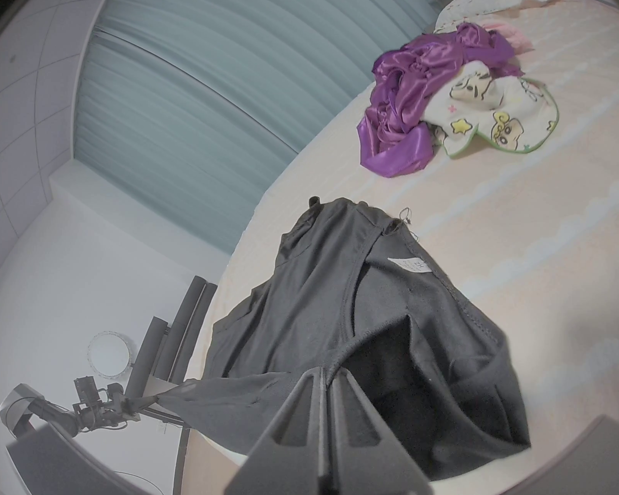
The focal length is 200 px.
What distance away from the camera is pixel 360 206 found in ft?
0.780

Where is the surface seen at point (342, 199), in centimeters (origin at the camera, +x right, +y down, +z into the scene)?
(5.1, -7.4, 30.4)

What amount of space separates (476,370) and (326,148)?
769mm

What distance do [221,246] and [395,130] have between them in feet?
8.551

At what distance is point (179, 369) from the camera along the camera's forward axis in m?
1.554

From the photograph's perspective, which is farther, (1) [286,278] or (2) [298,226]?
(2) [298,226]

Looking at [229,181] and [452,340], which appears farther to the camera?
[229,181]

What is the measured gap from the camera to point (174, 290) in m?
1.993

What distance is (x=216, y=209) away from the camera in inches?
82.11

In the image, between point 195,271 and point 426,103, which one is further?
point 195,271

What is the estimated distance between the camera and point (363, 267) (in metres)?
0.199

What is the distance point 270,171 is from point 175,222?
1436 mm

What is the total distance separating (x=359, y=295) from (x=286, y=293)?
0.132 m

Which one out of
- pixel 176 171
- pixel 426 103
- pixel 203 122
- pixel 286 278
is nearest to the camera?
pixel 426 103

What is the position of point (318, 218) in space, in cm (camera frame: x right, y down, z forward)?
(1.6, -5.0, 34.3)

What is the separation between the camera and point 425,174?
208 mm

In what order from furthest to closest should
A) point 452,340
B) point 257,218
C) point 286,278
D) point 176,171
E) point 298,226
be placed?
point 176,171 > point 257,218 > point 298,226 > point 286,278 > point 452,340

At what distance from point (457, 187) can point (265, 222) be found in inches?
28.46

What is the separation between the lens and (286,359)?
20.7 centimetres

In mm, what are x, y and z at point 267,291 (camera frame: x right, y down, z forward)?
(-77, 79, 350)

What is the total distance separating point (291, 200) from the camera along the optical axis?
2.114 feet

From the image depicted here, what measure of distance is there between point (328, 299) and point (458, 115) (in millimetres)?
236

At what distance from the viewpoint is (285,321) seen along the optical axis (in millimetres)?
237
